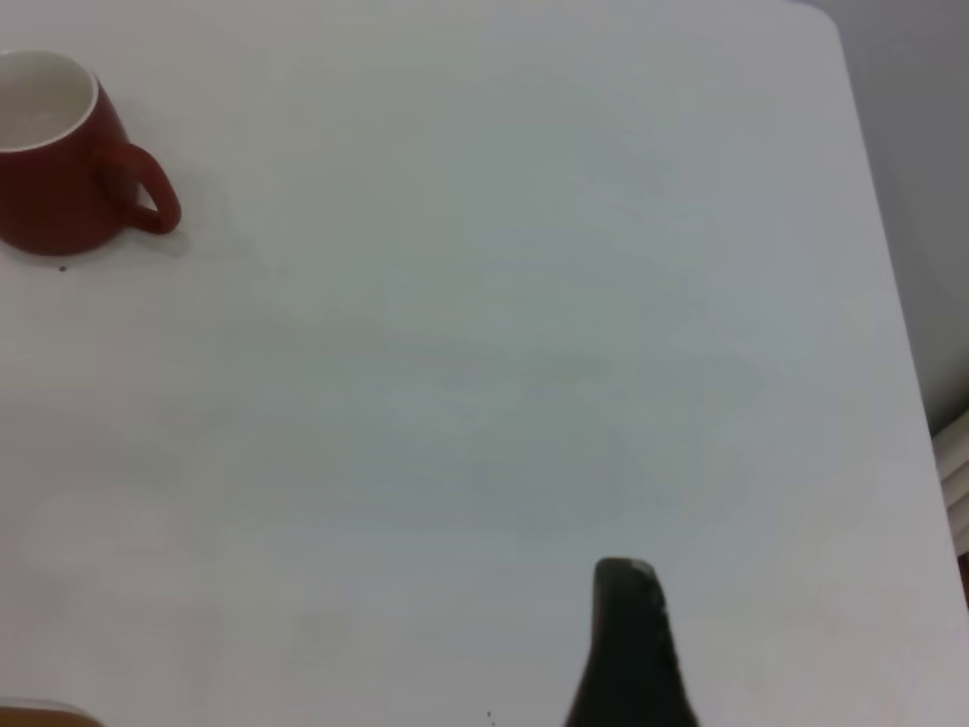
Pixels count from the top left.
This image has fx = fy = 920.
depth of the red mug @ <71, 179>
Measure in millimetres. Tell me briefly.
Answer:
Approximately 496 mm.
